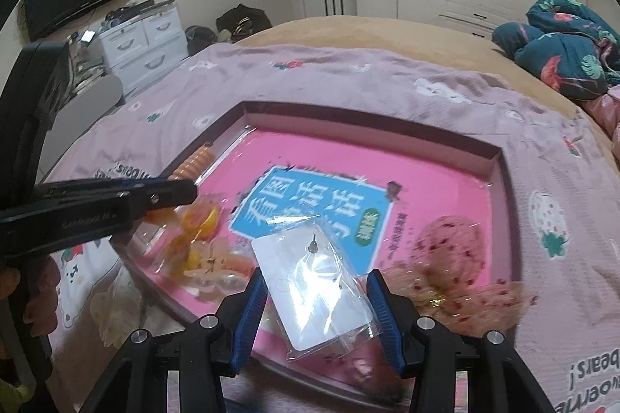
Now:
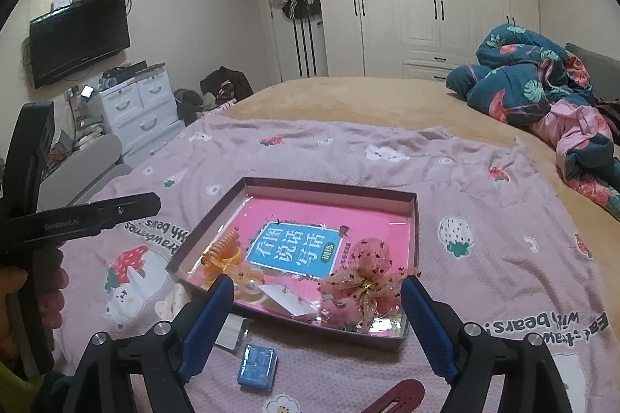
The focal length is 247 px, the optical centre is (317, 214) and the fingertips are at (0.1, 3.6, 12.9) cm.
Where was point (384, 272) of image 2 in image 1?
[472, 283]
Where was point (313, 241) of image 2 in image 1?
[343, 203]
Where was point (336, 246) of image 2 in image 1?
[382, 217]
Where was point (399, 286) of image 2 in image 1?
[499, 319]
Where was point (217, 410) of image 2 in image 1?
out of view
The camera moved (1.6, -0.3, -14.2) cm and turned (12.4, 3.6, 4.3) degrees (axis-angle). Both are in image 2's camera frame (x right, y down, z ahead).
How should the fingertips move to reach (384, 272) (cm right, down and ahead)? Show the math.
In image 1: (472, 283)
Lens distortion: too large to triangulate
Depth: about 25.7 cm
Right of the camera: about 7.3 cm
Down from the camera: about 6.3 cm
From the fingertips = (right, down, depth) - fingertips = (7.3, 6.3, 25.7) - (0.1, 3.6, 12.9) = (7.2, 2.7, 12.8) cm
Is that point where the fingertips would close? no
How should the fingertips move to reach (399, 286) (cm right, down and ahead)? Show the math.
In image 1: (499, 319)
Lens distortion: too large to triangulate
Depth: about 23.4 cm
Right of the camera: about 8.3 cm
Down from the camera: about 7.4 cm
From the fingertips = (right, down, depth) - fingertips = (8.3, 7.4, 23.4) - (0.1, 3.6, 12.9) = (8.2, 3.8, 10.5) cm
Is that point where the fingertips would close? no
